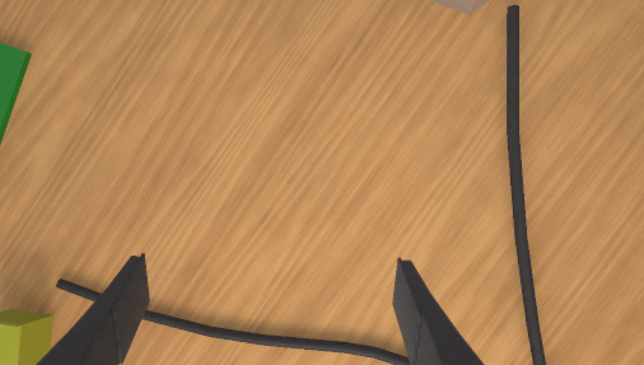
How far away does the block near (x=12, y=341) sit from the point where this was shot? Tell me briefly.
Its depth is about 0.246 m.

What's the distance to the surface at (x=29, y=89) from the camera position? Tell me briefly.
Somewhere near 0.281 m.

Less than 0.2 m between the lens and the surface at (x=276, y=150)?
no

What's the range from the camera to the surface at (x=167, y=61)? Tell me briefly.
The surface at (x=167, y=61) sits about 0.271 m away.

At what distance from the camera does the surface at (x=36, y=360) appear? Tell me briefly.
The depth is 0.260 m.

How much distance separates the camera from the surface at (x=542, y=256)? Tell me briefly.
That's 0.240 m.

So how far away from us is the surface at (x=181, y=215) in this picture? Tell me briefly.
Roughly 0.265 m from the viewpoint.

